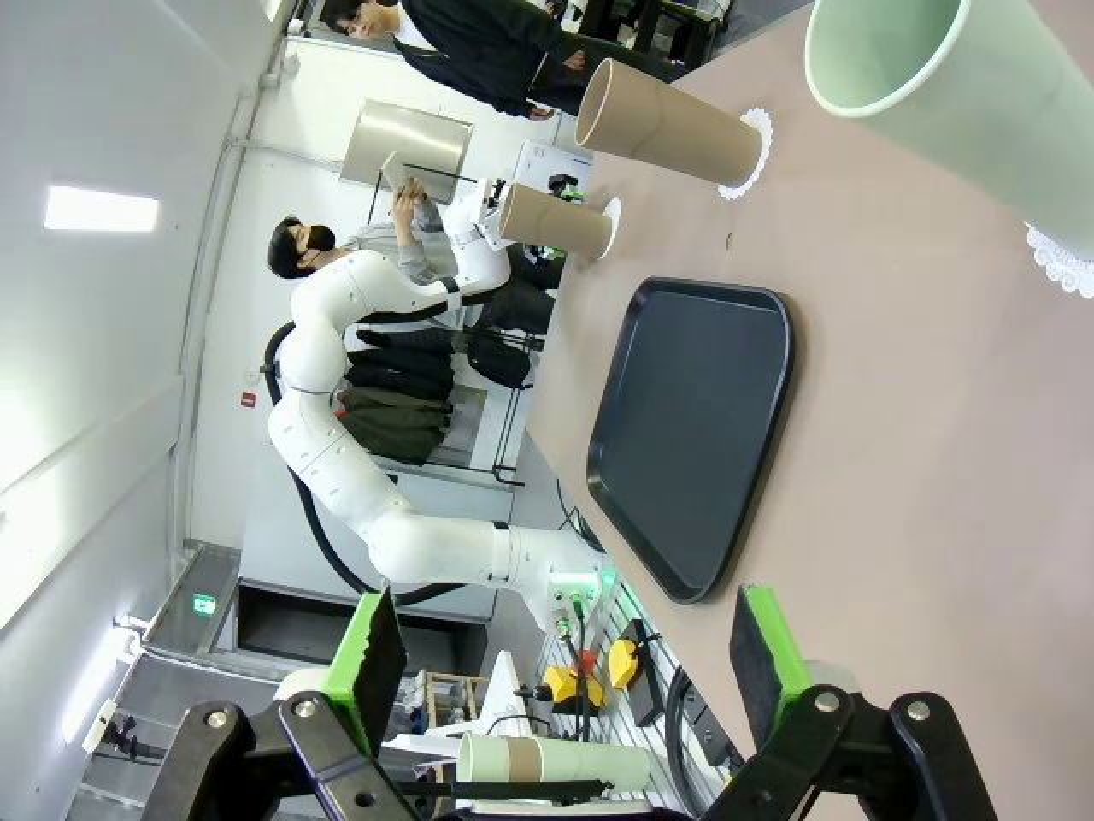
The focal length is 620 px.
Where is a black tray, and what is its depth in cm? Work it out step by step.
Location: (705, 351)
Edge pixels: (647, 567), (723, 286)
Size in pixels = √((723 - 647)² + (567 - 286)²) = 291 px
True size ≈ 26.4 cm
Depth = focal length × true size / size in pixels = 620 × 26.4 / 291 = 56.2 cm
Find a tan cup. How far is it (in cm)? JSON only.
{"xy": [636, 118], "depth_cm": 47.4}
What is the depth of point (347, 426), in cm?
418.7
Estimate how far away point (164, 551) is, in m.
3.807
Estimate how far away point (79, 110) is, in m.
1.763
